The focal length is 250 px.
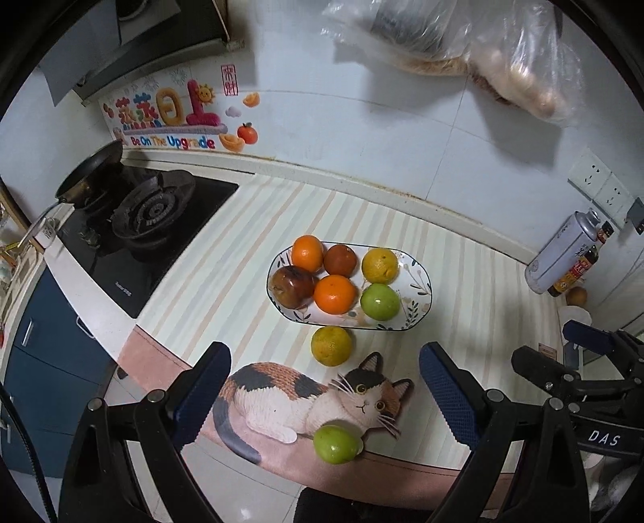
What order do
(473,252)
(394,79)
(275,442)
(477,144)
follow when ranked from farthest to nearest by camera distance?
(473,252) → (477,144) → (394,79) → (275,442)

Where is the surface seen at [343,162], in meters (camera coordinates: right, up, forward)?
(0.044, 0.245, 0.505)

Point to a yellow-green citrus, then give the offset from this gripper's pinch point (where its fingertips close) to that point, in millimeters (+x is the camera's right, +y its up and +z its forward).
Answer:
[331,346], offset (10, -63, 192)

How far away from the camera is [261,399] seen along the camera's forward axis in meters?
0.325

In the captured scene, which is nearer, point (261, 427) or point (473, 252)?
point (261, 427)

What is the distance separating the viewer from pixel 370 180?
1.700ft

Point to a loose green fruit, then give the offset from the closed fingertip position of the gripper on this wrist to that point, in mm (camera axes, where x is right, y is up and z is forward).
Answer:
[337, 445], offset (17, -179, 124)

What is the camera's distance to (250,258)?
457mm

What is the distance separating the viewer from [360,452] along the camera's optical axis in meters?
0.284

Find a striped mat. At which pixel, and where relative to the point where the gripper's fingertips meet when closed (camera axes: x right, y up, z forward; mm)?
(250, 241), offset (-148, 98, 349)

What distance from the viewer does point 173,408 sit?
61 millimetres

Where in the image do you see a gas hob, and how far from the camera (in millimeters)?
(149,217), 493 millimeters

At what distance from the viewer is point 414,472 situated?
261mm

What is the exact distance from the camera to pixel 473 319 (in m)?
0.399

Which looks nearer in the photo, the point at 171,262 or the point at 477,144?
the point at 477,144

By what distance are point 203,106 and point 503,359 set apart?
884 millimetres

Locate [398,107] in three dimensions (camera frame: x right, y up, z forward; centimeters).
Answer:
(13.3, 29.6, 35.5)

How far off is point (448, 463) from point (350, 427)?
17.8cm

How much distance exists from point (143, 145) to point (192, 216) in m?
0.543

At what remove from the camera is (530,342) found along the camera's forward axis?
368 millimetres

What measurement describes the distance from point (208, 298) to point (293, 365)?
0.194 m
